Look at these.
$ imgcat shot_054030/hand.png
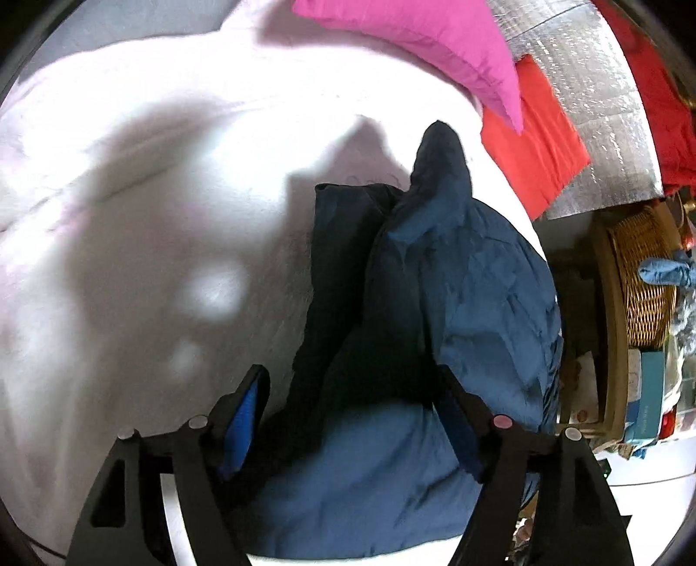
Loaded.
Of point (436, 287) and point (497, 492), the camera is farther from point (436, 287).
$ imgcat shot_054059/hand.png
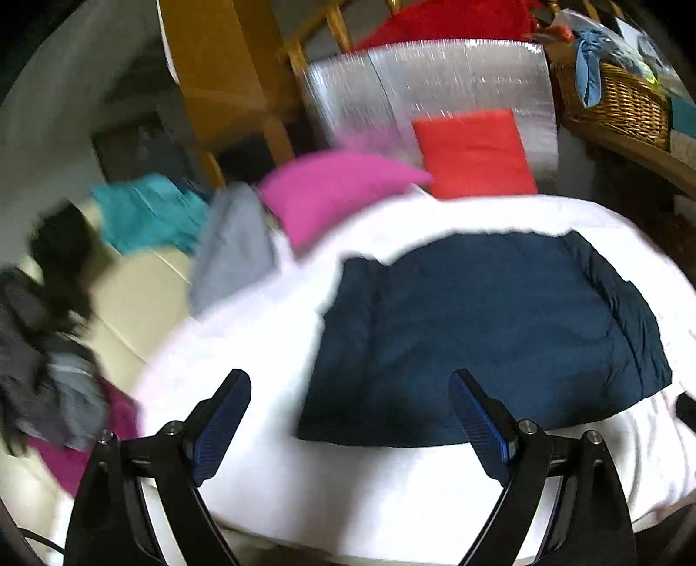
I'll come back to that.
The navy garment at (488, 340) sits 23.3 cm from the camera.
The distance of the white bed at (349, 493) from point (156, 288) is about 60.5 cm.
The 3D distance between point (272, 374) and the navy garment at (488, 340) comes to 28.2 cm.
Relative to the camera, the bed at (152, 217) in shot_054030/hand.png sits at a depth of 11.5 cm.
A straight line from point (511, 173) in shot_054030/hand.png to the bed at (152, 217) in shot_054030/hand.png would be 71.0 cm long.
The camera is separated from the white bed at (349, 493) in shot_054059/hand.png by 20.5 cm.
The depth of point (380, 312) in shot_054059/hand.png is 30.2 cm.
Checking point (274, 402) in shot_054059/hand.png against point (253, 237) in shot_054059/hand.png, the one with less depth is point (274, 402) in shot_054059/hand.png.
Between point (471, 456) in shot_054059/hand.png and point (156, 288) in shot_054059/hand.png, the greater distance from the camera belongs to point (156, 288) in shot_054059/hand.png.
